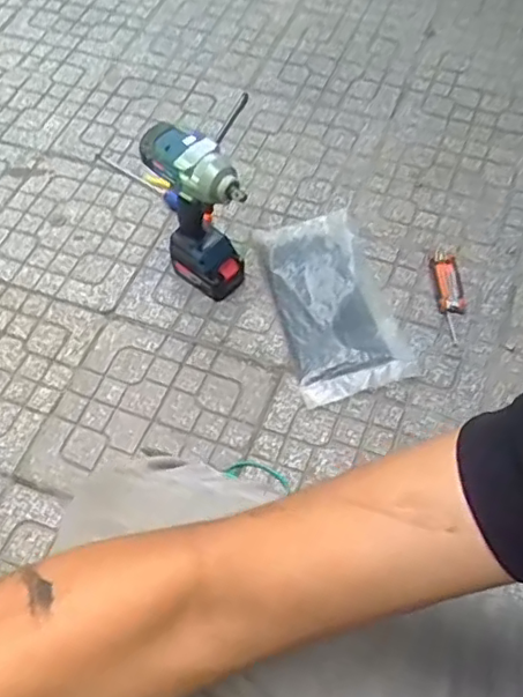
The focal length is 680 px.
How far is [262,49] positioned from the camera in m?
1.460

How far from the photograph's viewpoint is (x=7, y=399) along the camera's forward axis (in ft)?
3.379

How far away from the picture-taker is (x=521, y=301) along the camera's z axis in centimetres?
104.7

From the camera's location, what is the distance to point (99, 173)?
1.282 meters

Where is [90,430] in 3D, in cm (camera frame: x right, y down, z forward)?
(-24.8, 11.9, 99.1)

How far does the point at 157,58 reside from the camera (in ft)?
4.733

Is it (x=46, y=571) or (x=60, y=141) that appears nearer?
(x=46, y=571)

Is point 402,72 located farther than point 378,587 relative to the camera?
Yes

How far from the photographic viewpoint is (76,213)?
4.014ft

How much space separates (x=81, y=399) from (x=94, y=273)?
0.775ft

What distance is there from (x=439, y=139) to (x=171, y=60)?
0.589 m

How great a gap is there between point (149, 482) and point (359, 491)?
18.7 cm

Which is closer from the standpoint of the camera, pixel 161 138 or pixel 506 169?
pixel 161 138

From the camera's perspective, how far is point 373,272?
1095mm

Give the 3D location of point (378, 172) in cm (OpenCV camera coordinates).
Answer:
(20.6, -30.9, 121.1)

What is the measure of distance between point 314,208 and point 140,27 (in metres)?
0.657

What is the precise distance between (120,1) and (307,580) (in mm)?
1612

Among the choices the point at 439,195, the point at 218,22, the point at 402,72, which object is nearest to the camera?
the point at 439,195

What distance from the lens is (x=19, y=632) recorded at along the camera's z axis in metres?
0.275

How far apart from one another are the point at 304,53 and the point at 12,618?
4.547 feet

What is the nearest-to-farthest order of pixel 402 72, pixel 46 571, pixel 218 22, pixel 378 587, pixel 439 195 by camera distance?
pixel 378 587 < pixel 46 571 < pixel 439 195 < pixel 402 72 < pixel 218 22

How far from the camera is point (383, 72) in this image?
52.11 inches

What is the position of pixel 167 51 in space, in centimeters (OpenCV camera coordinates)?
(-19.6, -62.0, 145.3)
